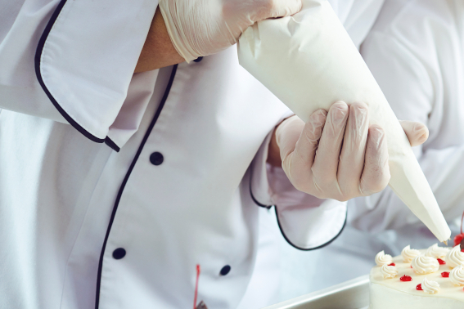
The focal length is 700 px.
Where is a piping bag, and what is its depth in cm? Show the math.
Position in the image: (333, 78)
Endpoints: (272, 19), (448, 237)
Size in pixels = sqrt((448 - 272)**2 + (237 - 19)**2) = 280 px
True size ~ 28.4 cm
Distance from the camera = focal length * true size / size in pixels = 700 * 28.4 / 280 = 71.0 cm
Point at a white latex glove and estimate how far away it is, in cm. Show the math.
Position in the image: (339, 152)
Endpoints: (281, 155), (425, 139)
Size in pixels = sqrt((425 - 281)**2 + (155 - 139)**2) = 145 px
True size ~ 15.8 cm
Distance from the camera = focal length * true size / size in pixels = 700 * 15.8 / 145 = 76.3 cm
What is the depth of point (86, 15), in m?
0.743
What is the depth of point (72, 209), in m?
0.861
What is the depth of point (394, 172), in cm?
77.6
